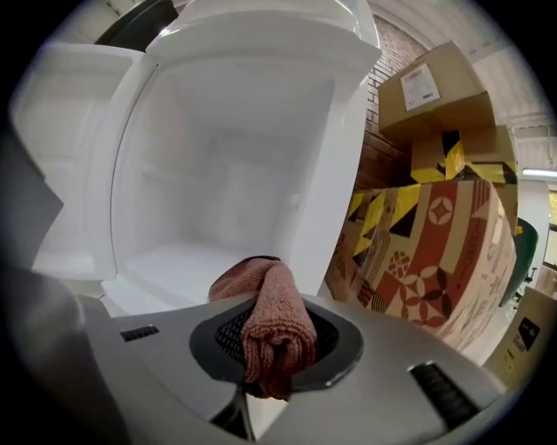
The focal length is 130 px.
point (270, 307) camera range:
66mm.
point (366, 300) depth beyond point (352, 158):
94mm.
point (182, 142) ↔ point (352, 158) distance:
264mm.
point (226, 162) or point (356, 240) in front:
Point (226, 162).
point (182, 142) depth value:
181mm.
sensor-to-point (279, 158) distance:
254mm.
point (366, 300) ↔ point (226, 162) distance:
393mm.
